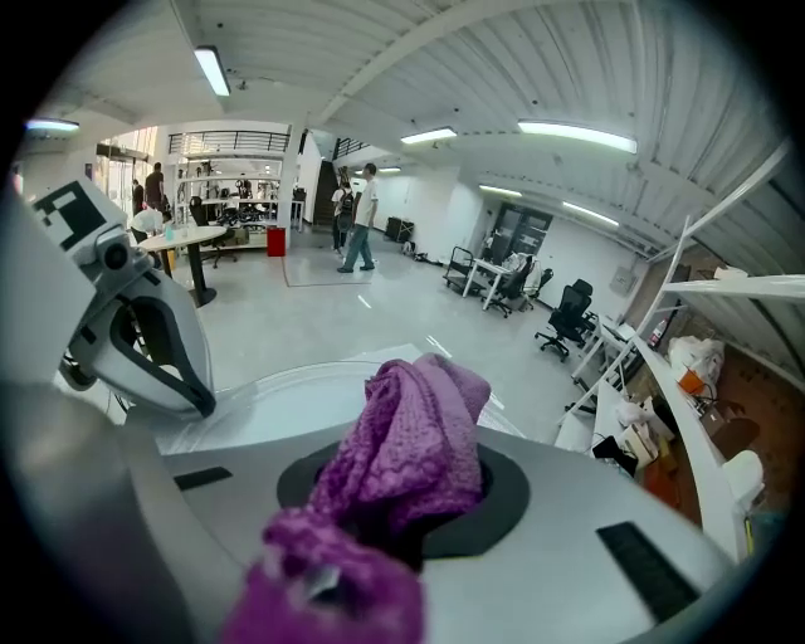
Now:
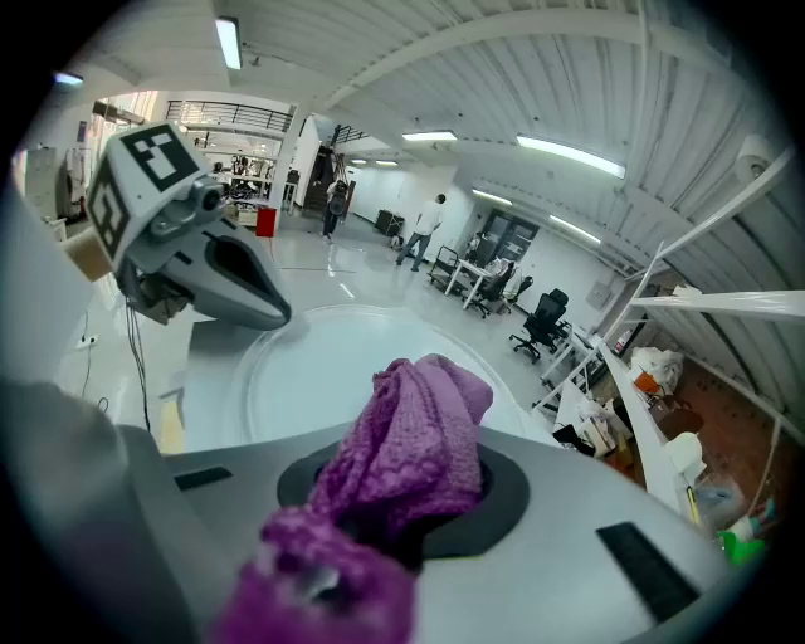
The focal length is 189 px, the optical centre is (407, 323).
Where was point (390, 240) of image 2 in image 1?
[402, 247]
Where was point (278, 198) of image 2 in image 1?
[286, 217]
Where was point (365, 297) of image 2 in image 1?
[381, 307]
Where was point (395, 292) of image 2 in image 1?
[411, 299]
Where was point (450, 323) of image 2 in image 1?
[471, 326]
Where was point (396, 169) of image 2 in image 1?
[400, 174]
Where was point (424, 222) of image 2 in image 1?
[434, 224]
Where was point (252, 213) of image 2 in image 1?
[262, 234]
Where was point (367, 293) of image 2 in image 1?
[384, 303]
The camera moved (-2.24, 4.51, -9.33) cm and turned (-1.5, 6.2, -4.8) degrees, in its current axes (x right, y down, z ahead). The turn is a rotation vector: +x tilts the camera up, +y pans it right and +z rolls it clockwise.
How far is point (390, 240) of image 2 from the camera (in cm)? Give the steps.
Match in image 1: (402, 247)
Lens distortion: small
With the camera's turn undone = (402, 247) rotated by (1.5, -6.2, 4.8) degrees = (388, 240)
Disparity in x = 388 - 390 = -2 px, too small to triangulate
Estimated depth ≈ 553.4 cm
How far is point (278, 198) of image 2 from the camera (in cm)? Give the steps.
Match in image 1: (286, 217)
Lens distortion: too large to triangulate
Estimated depth ≈ 292.0 cm
